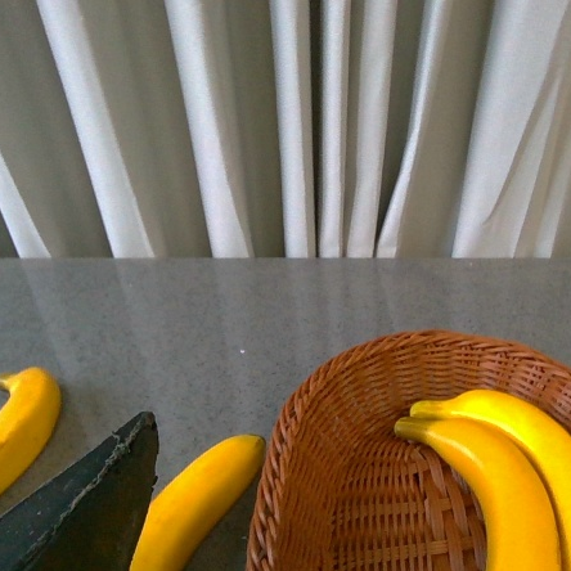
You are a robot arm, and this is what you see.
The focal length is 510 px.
Where does the wicker basket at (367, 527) lie vertically with respect to the gripper's line of approach, according to the wrist camera, in cm? Leave out the unit. Use signs: + is down.
21.0
What advance is still needed to bring the fingertips level with the wicker basket, in cm? Leave out the unit.
13.7
